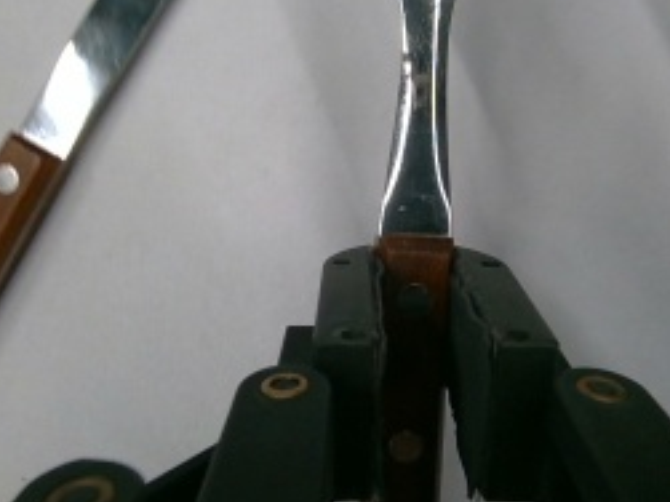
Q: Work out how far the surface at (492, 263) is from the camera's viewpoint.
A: Around 9.3 centimetres.
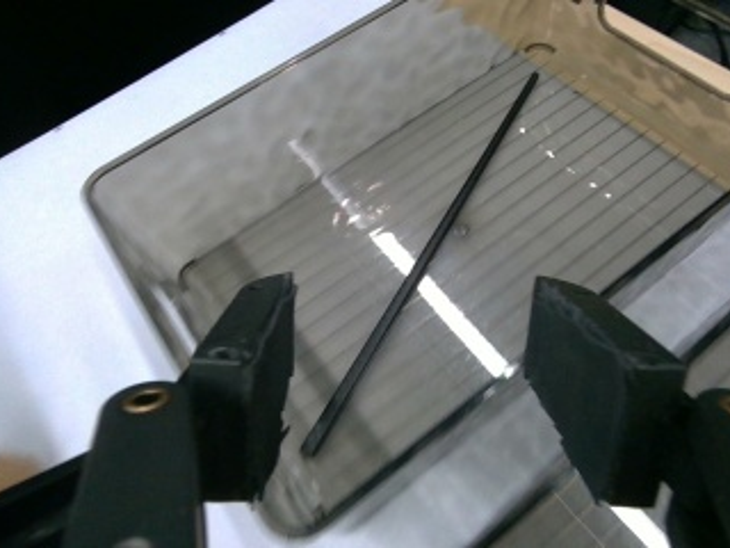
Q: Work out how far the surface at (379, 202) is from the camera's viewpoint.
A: Around 25.9 centimetres.
